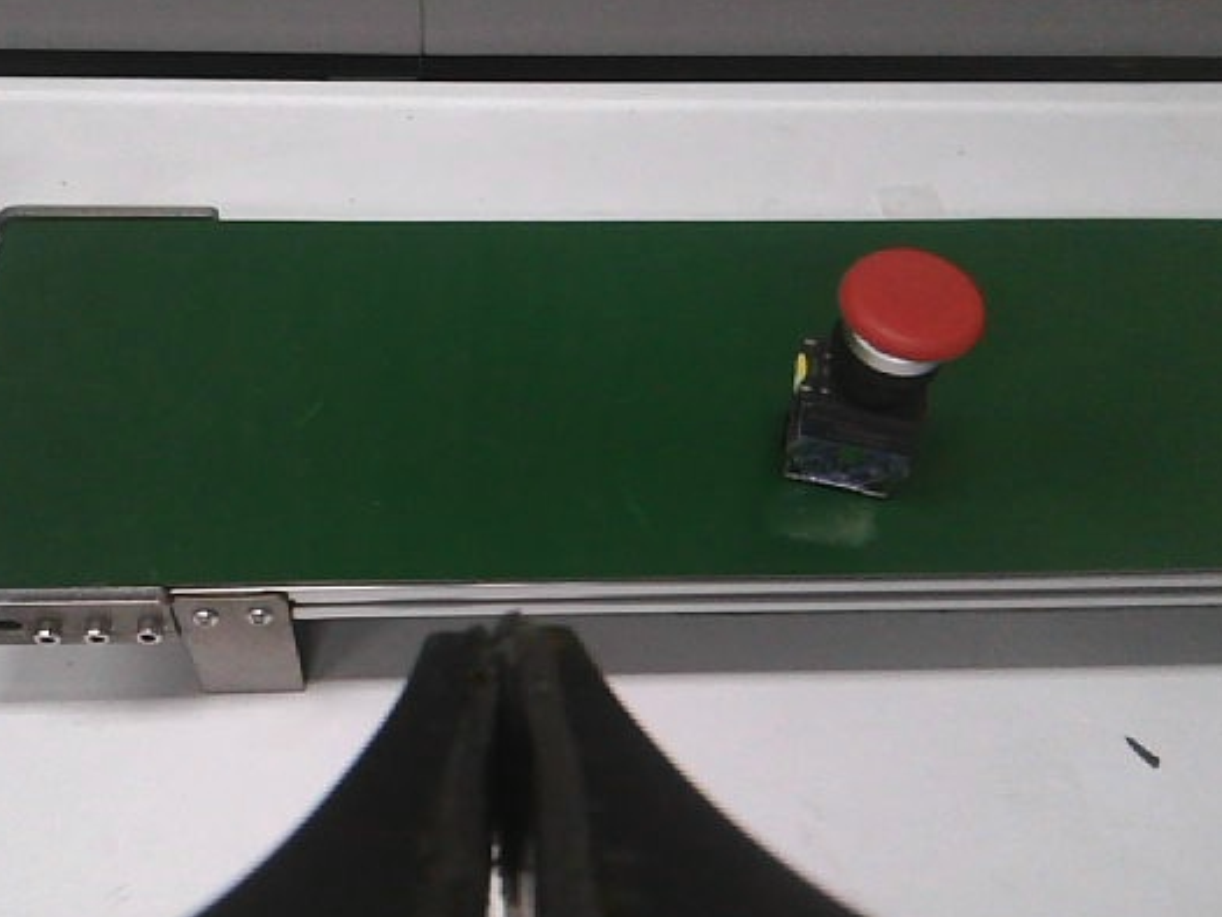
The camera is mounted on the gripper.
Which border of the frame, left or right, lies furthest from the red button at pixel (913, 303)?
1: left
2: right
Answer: 1
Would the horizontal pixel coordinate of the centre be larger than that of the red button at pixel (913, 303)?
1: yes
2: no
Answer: 2
